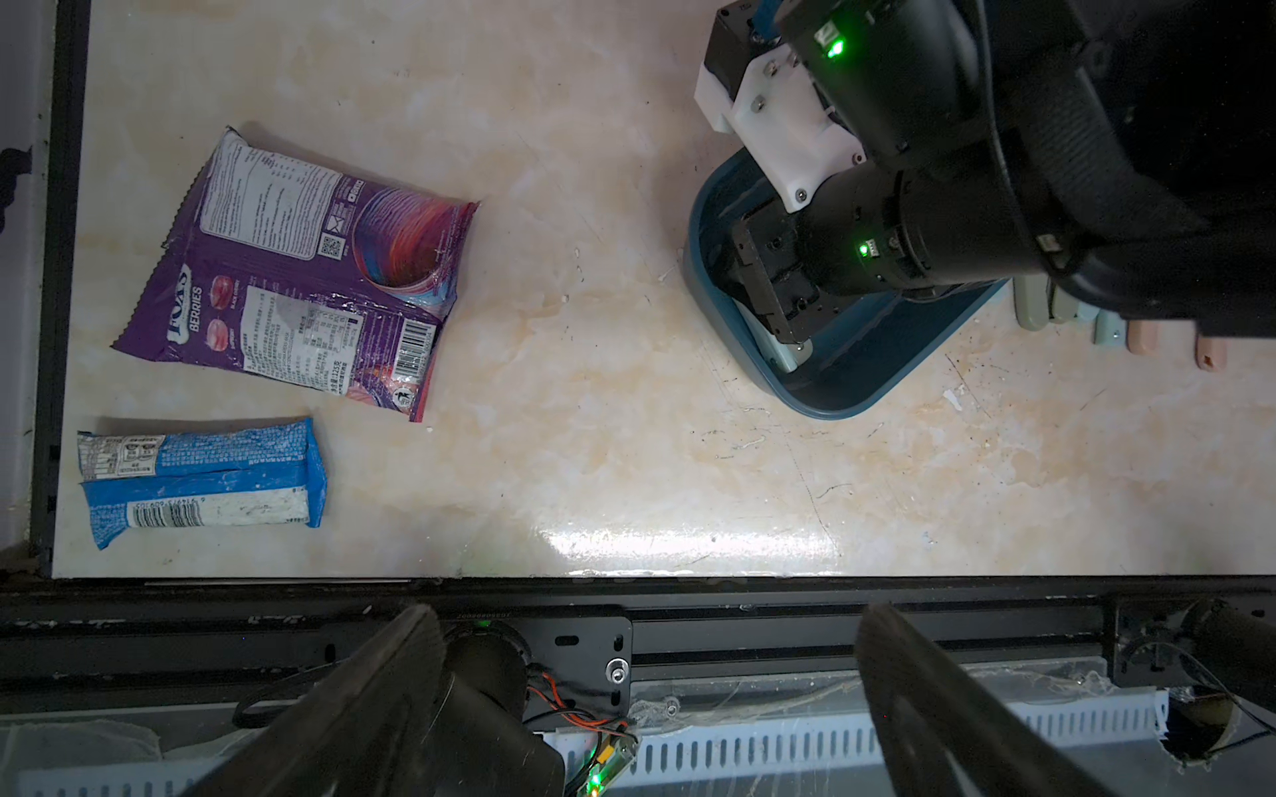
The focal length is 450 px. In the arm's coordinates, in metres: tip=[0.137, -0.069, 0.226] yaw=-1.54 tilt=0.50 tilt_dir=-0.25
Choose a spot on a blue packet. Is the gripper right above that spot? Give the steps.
Blue packet: pixel (201, 476)
Where the gripper would land: (594, 469)
Error right in the picture ≈ -0.225 m
Error up in the picture ≈ 0.005 m
Picture right, in the arm's axes = (cos(yaw), sin(yaw)) = (cos(-1.54), sin(-1.54)) = (0.031, -1.000)
Picture up, in the arm's axes = (-sin(yaw), cos(yaw)) = (1.000, 0.031)
Move = error right × picture right + error up × picture up = -0.225 × (0.031, -1.000) + 0.005 × (1.000, 0.031) = (-0.002, 0.225) m
Goal = tip + move = (0.137, -0.069) + (-0.002, 0.225) = (0.135, 0.156) m
Distance to move = √((-0.002)² + 0.225²) = 0.225 m
Lined up (within 0.02 m)? 0.225 ≥ 0.02, so no
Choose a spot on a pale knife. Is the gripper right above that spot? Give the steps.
Pale knife: pixel (786, 358)
Where the gripper would land: (594, 469)
Error right in the picture ≈ 0.127 m
Error up in the picture ≈ 0.070 m
Picture right, in the arm's axes = (cos(yaw), sin(yaw)) = (cos(-1.54), sin(-1.54)) = (0.031, -1.000)
Picture up, in the arm's axes = (-sin(yaw), cos(yaw)) = (1.000, 0.031)
Move = error right × picture right + error up × picture up = 0.127 × (0.031, -1.000) + 0.070 × (1.000, 0.031) = (0.074, -0.125) m
Goal = tip + move = (0.137, -0.069) + (0.074, -0.125) = (0.211, -0.194) m
Distance to move = √(0.074² + (-0.125)²) = 0.145 m
Lined up (within 0.02 m)? 0.145 ≥ 0.02, so no
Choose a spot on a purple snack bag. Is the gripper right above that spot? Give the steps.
Purple snack bag: pixel (302, 277)
Where the gripper would land: (594, 469)
Error right in the picture ≈ -0.167 m
Error up in the picture ≈ 0.111 m
Picture right, in the arm's axes = (cos(yaw), sin(yaw)) = (cos(-1.54), sin(-1.54)) = (0.031, -1.000)
Picture up, in the arm's axes = (-sin(yaw), cos(yaw)) = (1.000, 0.031)
Move = error right × picture right + error up × picture up = -0.167 × (0.031, -1.000) + 0.111 × (1.000, 0.031) = (0.106, 0.170) m
Goal = tip + move = (0.137, -0.069) + (0.106, 0.170) = (0.243, 0.101) m
Distance to move = √(0.106² + 0.170²) = 0.200 m
Lined up (within 0.02 m)? 0.200 ≥ 0.02, so no
